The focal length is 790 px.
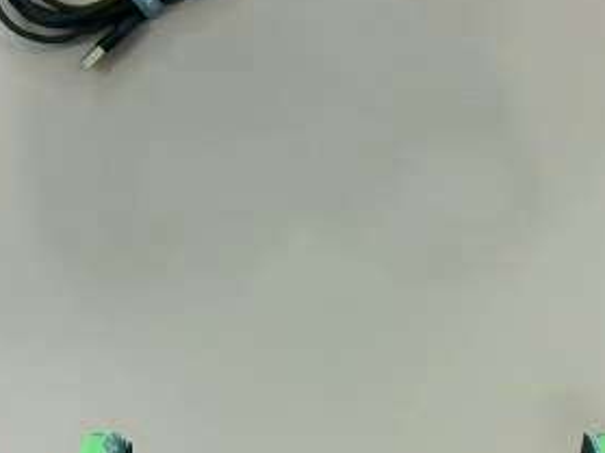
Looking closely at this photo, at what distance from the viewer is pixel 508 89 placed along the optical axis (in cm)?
36.8

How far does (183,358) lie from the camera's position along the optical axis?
1.198 feet

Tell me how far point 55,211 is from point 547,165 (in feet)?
0.809

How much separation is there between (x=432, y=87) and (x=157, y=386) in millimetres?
196

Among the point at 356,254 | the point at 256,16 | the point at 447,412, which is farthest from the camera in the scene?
the point at 256,16

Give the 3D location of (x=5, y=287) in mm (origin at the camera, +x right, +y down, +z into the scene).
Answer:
(-155, 31, 388)

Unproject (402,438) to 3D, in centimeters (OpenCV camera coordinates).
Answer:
(4.5, 9.5, 34.2)

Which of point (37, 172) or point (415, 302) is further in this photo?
point (37, 172)

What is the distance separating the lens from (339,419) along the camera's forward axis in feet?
1.142

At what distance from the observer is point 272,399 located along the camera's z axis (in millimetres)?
355

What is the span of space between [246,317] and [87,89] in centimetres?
15.1

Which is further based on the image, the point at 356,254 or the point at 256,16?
the point at 256,16

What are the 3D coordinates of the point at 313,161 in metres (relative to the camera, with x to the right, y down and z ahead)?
(0.005, -0.031, 0.375)

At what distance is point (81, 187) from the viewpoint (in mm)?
393

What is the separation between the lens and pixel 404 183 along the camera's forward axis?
366 millimetres

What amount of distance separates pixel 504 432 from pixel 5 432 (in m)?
0.246

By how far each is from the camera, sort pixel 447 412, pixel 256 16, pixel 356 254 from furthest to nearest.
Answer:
pixel 256 16 → pixel 356 254 → pixel 447 412

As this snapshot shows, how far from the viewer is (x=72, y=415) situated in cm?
36.8

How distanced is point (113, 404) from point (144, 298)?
5.4 cm

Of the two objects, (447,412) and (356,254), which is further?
(356,254)

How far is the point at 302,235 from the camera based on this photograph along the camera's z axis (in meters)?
0.369

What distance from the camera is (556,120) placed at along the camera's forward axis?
0.361 m

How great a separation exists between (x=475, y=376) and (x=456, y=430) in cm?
2.6
